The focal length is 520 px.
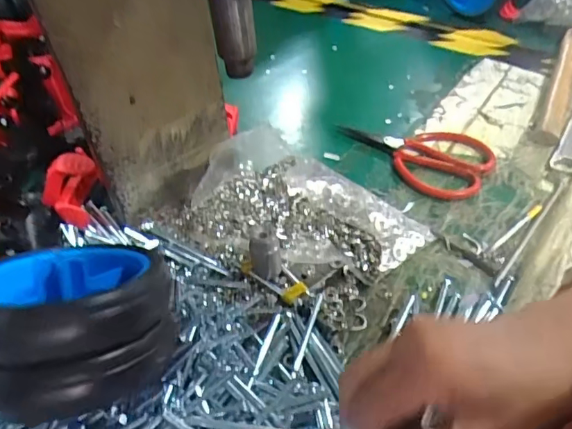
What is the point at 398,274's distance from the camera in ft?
1.588

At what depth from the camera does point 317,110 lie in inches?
26.50

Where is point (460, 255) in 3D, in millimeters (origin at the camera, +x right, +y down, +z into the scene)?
(167, 40, 494)

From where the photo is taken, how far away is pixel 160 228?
1.725 ft

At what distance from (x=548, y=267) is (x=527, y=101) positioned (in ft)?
0.954

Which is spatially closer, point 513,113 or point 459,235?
point 459,235

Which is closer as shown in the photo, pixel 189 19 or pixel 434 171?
pixel 189 19

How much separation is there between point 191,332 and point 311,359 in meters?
0.103

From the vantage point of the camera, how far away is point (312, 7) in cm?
96.0

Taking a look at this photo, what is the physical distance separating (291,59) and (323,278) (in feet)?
1.352

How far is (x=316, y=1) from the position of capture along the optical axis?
934 millimetres

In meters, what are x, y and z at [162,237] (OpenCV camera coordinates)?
(-0.124, 0.023, 0.519)

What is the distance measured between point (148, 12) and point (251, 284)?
245mm

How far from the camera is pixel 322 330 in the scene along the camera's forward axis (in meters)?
0.445

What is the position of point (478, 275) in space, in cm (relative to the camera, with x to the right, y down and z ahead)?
(17.7, 5.6, 47.5)

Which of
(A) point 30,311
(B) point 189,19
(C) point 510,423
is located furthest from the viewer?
(B) point 189,19

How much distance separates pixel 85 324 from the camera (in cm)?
29.2

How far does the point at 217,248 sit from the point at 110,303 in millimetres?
208

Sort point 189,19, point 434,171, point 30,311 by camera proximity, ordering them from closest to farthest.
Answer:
point 30,311 → point 189,19 → point 434,171

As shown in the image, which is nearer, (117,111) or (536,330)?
(536,330)

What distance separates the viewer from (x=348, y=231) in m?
0.505

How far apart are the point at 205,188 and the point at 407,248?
226mm

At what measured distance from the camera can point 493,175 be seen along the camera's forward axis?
56.4 centimetres
